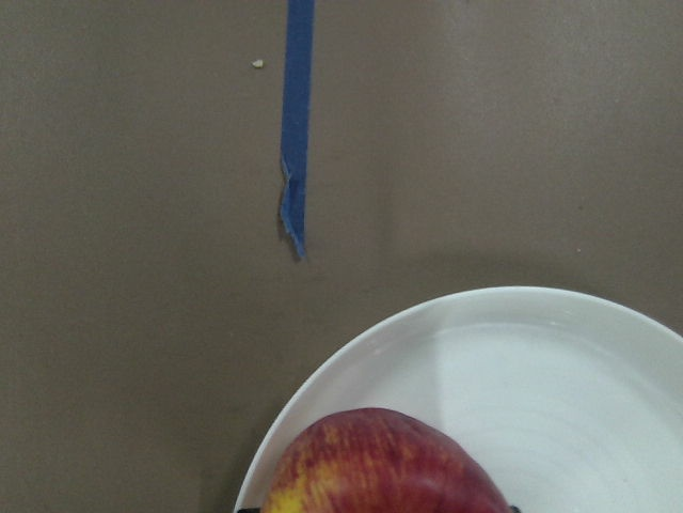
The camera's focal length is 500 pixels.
**Question:** Give me the depth of the surface at 406,302. (Unit: mm)
**Answer:** approximately 177 mm

**Question:** Does the surface at 288,420 sit beyond the 300 mm mark from the camera? True or false?
**Answer:** false

**Question:** depth of the surface at 163,109
(Unit: mm)
**Answer:** approximately 181 mm

**Question:** Compute the depth of the surface at 526,199 in camera coordinates. (Unit: mm)
**Answer:** approximately 181 mm

**Question:** how far between the surface at 163,109 and the surface at 410,129
(Unit: mm)
**Answer:** approximately 90 mm

**Question:** what depth is the surface at 276,91 at
(Unit: mm)
**Answer:** approximately 182 mm

